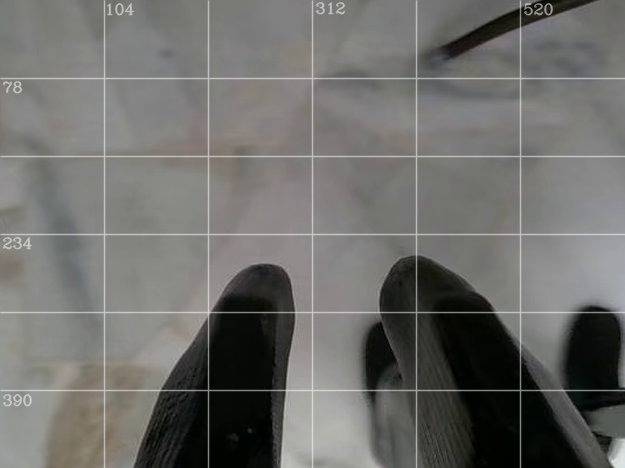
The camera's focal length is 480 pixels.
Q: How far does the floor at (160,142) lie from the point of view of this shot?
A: 80.3 cm
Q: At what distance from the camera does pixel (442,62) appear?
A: 75.0 cm
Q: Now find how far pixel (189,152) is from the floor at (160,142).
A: 5.6 cm
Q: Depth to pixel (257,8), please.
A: 82.0 cm
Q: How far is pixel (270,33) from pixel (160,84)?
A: 20.5 cm
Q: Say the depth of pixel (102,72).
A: 82.8 cm
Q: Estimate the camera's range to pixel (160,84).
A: 81.6 cm
